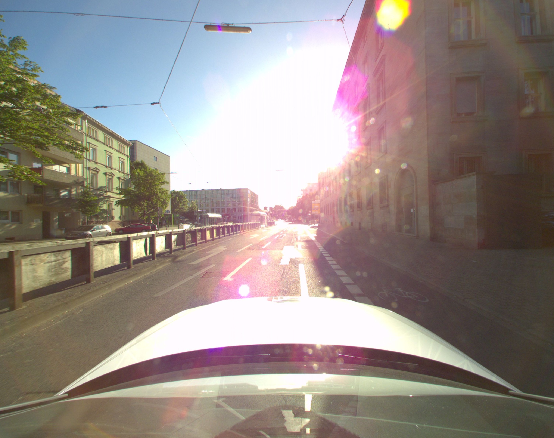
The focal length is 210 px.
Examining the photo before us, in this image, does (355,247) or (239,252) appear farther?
(355,247)

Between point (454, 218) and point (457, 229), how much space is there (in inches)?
20.0

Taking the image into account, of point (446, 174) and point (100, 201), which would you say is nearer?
point (446, 174)

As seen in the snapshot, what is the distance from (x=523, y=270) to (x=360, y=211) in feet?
59.6

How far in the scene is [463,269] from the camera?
18.8 feet

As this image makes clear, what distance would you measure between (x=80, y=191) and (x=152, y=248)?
29447mm

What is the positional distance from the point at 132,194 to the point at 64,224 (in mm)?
8437

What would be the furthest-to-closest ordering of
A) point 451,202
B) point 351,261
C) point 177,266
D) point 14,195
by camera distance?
point 14,195
point 451,202
point 351,261
point 177,266

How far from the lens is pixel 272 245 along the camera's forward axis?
494 inches

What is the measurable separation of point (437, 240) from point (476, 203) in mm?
2995

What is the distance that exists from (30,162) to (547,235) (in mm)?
38962

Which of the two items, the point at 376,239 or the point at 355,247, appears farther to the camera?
the point at 376,239

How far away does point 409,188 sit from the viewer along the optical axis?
13.5 meters

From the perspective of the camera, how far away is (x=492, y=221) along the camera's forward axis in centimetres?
839

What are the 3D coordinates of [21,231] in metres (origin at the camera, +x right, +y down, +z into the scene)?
(-25.07, 1.30, 20.05)

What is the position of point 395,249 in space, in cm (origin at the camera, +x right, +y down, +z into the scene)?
(546, 147, 987)

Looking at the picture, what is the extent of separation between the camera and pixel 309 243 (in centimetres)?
1302

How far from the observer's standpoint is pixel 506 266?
5.88 m

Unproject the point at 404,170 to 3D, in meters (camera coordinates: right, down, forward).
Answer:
(8.30, -3.08, 13.85)

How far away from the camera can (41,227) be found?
72.3 feet

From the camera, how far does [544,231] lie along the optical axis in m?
8.63

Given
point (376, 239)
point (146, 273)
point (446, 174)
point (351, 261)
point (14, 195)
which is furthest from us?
point (14, 195)

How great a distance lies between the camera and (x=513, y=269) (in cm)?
551
